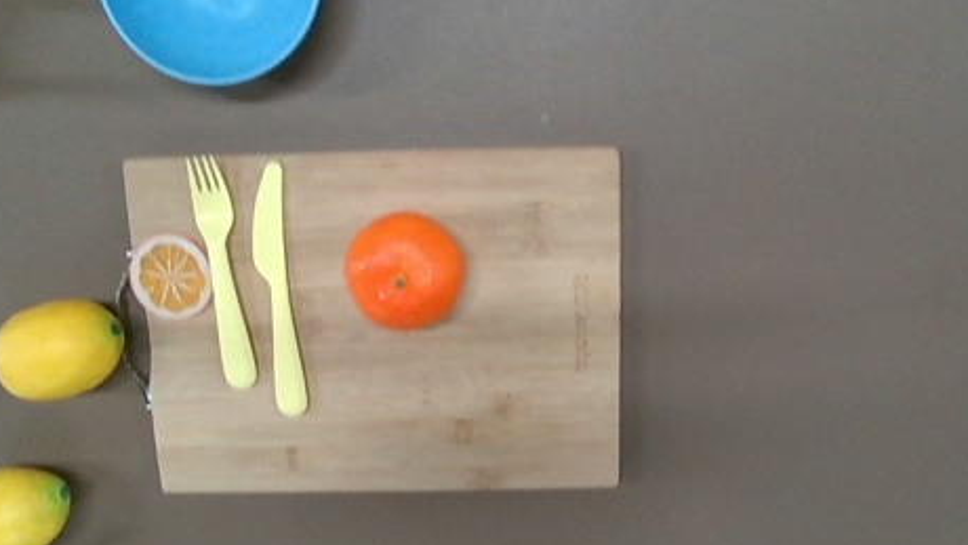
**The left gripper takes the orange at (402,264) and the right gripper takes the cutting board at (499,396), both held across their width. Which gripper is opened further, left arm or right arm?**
right arm

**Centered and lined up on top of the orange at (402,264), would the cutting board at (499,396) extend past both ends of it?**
yes

